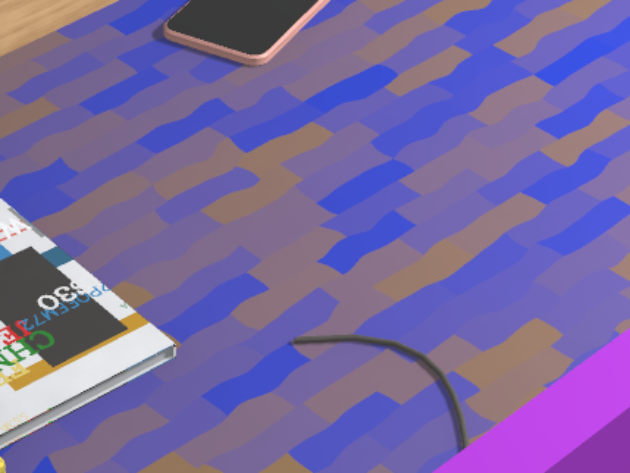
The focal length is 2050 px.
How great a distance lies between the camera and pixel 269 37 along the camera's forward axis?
1.33 metres

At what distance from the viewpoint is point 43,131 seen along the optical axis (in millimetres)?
1253

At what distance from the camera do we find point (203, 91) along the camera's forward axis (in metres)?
1.29

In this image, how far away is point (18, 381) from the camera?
1058mm

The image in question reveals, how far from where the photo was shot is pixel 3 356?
1073mm

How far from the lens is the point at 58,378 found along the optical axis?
106.1 cm

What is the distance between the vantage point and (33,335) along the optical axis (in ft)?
3.57
